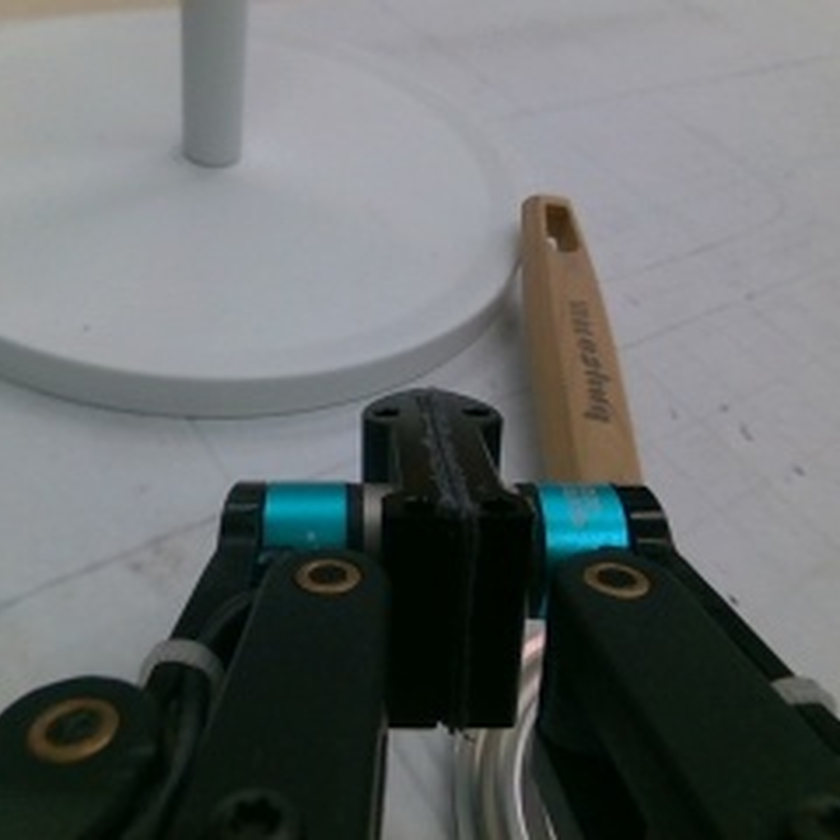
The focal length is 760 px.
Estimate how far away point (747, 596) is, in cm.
17.6
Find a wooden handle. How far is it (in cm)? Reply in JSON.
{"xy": [589, 449], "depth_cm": 17.2}
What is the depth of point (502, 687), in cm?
7.9
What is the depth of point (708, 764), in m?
0.050
